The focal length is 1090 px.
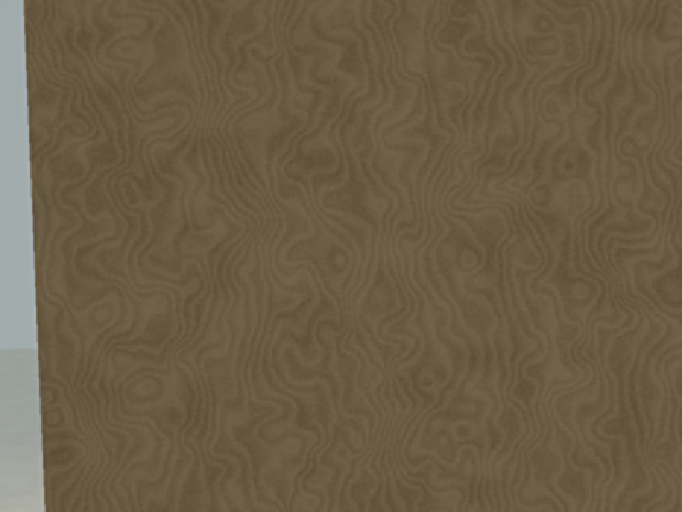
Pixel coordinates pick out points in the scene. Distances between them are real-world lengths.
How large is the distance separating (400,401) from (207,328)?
0.069m

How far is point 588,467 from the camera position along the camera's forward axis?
0.367 meters

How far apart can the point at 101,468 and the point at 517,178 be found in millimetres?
171

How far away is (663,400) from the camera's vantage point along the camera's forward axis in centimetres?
36.5

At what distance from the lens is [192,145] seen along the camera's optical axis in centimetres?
36.8

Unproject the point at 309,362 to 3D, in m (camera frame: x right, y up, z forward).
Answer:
(-0.011, -0.036, 0.370)

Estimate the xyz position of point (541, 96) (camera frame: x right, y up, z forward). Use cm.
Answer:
(6.7, 5.3, 36.2)

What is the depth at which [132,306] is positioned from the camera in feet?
1.219

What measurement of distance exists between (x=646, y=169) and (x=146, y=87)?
169mm

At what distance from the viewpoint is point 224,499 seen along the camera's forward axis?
0.373 m

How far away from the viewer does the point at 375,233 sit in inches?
14.45

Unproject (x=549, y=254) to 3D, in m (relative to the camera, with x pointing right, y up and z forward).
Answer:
(0.070, 0.001, 0.365)

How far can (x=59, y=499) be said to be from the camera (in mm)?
376

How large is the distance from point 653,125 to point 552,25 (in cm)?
4.8

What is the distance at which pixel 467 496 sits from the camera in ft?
1.213

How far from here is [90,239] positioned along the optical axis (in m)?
0.371

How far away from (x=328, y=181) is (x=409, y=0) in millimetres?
66
